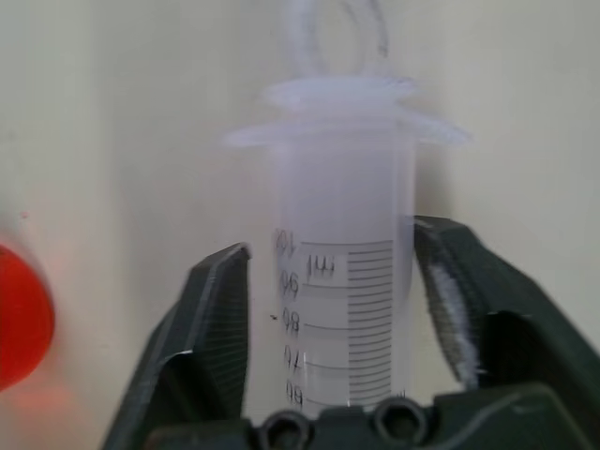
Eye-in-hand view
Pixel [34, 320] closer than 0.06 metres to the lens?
No.
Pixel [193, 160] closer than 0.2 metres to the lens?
Yes.
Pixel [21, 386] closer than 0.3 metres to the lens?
Yes.
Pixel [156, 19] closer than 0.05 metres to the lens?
No.
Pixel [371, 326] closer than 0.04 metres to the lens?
No.
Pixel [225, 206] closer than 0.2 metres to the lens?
Yes.
